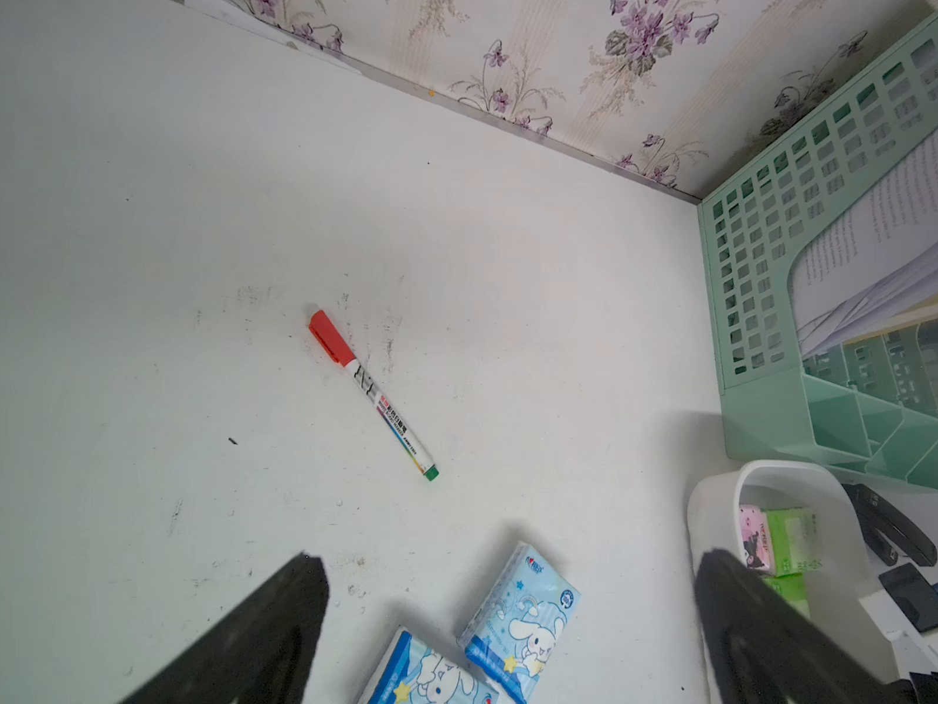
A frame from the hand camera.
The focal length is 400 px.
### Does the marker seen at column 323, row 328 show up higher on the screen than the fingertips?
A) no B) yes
B

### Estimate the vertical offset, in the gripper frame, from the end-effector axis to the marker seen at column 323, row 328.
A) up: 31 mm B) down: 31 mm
B

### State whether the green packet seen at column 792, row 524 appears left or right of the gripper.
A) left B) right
B

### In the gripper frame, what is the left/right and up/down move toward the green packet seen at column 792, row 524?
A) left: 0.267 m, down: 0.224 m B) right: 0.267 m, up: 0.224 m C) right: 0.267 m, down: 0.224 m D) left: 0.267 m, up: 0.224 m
C

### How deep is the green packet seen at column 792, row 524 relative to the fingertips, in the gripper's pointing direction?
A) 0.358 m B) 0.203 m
B

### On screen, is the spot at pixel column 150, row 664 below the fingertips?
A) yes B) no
A

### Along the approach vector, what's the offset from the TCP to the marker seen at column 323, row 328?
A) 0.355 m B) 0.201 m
B

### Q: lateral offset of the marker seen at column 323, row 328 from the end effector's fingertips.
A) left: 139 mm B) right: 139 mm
A

